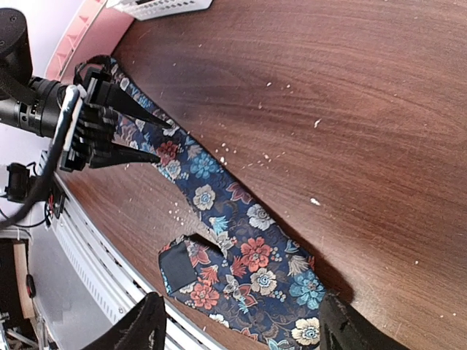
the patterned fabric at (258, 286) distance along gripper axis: 0.073 meters
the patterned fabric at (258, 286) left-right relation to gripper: right
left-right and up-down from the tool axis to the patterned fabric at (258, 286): 0.016 meters to the right; 0.073 meters down
